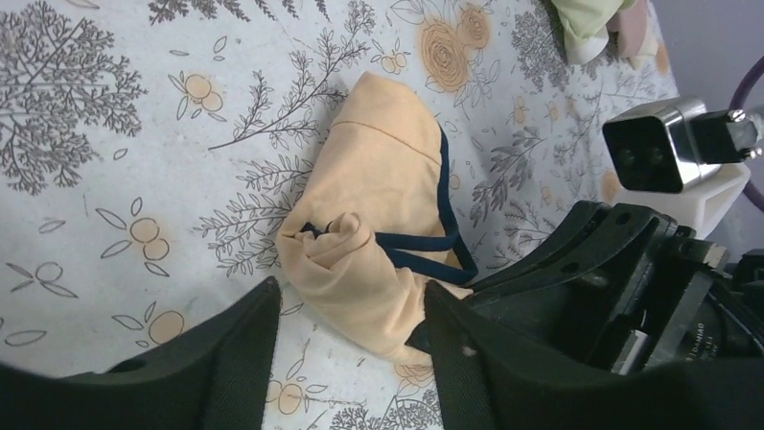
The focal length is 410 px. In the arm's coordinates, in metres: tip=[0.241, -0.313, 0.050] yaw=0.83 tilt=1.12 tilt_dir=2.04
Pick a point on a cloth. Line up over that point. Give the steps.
Cloth: pixel (370, 192)
Where the gripper would land: (350, 286)
Offset right in the image ≈ 0.026 m
Offset up in the image ≈ 0.043 m
Image right, in the arm's axes = (cos(yaw), sin(yaw)) = (cos(0.83), sin(0.83)) = (0.675, 0.738)
Image up, in the arm's axes = (-sin(yaw), cos(yaw)) = (-0.738, 0.675)
Move = offset right * image right + offset up * image up = 0.026 * (0.675, 0.738) + 0.043 * (-0.738, 0.675) = (-0.014, 0.048) m
Goal = tip + move = (0.241, -0.313) + (-0.014, 0.048) = (0.227, -0.265) m
Length of the move = sqrt((-0.014)^2 + 0.048^2) = 0.050 m
Lined up before moving (within 0.02 m)? 0.050 >= 0.02, so no
